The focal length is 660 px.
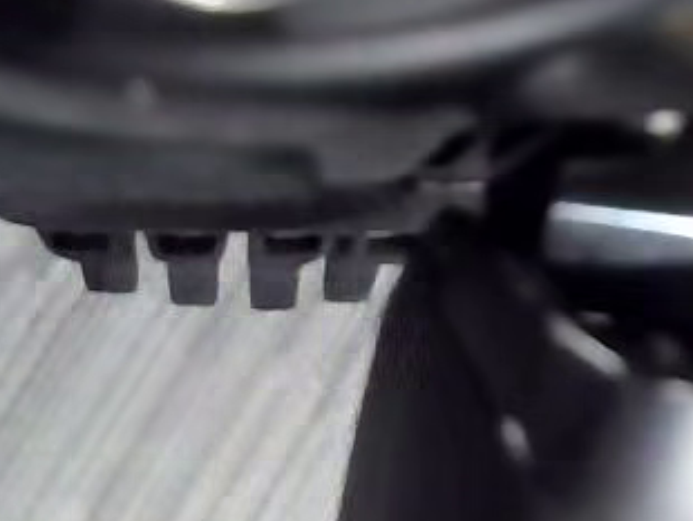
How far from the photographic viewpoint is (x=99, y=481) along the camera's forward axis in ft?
2.068

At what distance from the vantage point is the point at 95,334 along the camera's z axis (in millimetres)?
600

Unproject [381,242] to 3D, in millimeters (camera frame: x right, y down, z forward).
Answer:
(6, -3, 118)

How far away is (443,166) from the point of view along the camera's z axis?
2.50 inches

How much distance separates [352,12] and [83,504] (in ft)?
2.250

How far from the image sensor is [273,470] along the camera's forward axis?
2.437 feet

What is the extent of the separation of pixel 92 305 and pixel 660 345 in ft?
1.949

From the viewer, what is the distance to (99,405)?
61.5 centimetres

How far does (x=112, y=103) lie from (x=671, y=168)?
44 millimetres

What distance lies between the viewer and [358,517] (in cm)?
7.4

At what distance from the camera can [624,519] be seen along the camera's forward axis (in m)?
0.048

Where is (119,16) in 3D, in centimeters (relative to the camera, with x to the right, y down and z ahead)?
(-1.7, -1.8, 4.9)

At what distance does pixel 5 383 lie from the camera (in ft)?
1.871

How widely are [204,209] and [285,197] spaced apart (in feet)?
0.033

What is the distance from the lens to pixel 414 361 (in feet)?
0.217

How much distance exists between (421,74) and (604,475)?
32 mm

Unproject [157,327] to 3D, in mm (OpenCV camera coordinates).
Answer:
(-184, 66, 627)
